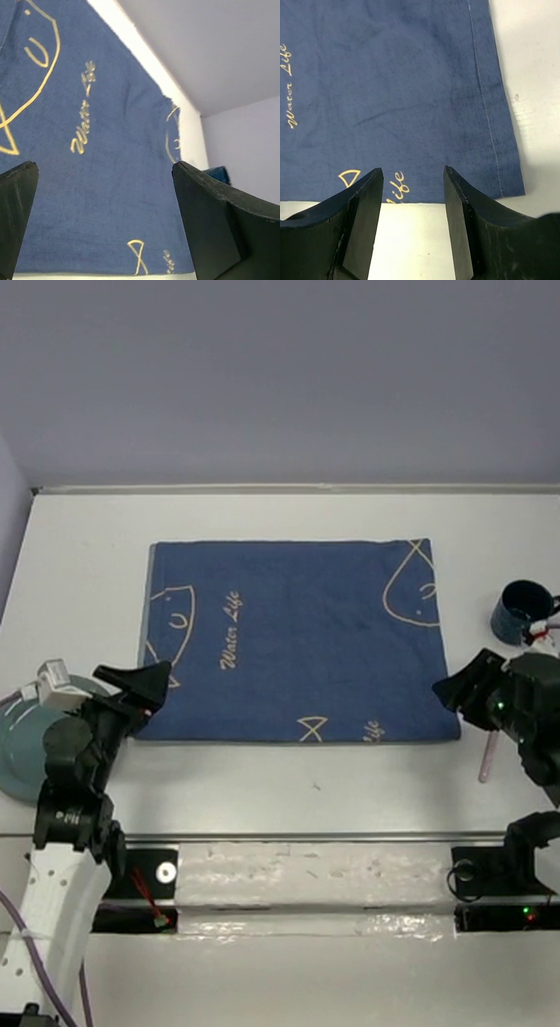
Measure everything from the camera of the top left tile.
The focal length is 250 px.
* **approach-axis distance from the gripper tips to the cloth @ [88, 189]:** 0.06 m
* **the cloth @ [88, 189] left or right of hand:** left
